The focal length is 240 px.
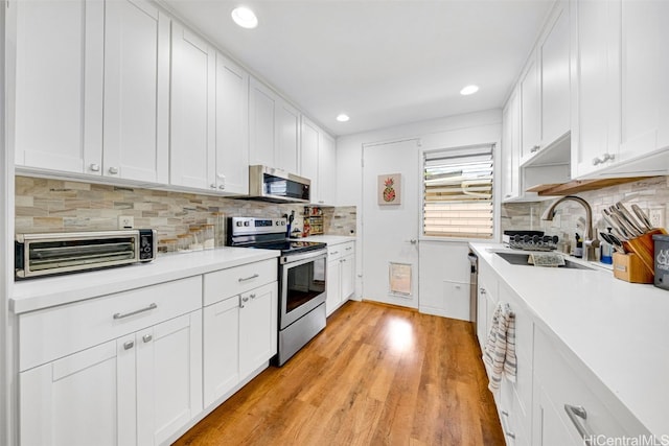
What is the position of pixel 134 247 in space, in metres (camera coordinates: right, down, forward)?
(-1.09, 0.13, 1.32)

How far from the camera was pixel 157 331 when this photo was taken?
45.0 inches

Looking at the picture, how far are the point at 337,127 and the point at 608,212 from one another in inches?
114

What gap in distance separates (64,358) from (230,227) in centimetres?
143

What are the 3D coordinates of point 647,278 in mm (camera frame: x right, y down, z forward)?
(1384, 245, 1065)

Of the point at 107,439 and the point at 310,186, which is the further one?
the point at 310,186

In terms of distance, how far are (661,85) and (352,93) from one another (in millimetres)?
2143

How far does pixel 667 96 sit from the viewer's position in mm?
712

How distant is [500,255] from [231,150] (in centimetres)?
236

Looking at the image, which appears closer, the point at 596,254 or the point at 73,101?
the point at 73,101

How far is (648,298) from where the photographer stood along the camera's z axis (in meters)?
0.89

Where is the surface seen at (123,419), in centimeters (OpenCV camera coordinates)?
(-89, 83, 102)

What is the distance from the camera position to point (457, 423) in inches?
56.4

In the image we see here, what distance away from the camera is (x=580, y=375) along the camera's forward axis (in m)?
0.51

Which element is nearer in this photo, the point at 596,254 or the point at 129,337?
the point at 129,337

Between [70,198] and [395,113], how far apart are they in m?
2.98

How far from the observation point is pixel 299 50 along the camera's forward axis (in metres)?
1.87

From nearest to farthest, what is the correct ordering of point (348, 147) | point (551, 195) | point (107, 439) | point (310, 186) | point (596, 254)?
point (107, 439) → point (596, 254) → point (551, 195) → point (310, 186) → point (348, 147)

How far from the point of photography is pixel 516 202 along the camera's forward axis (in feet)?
8.57

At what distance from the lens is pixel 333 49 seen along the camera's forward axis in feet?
6.09

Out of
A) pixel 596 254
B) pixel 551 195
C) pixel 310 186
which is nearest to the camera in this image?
pixel 596 254

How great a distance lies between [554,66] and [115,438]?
2.92 m

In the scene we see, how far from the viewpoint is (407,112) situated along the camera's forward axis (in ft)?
9.55
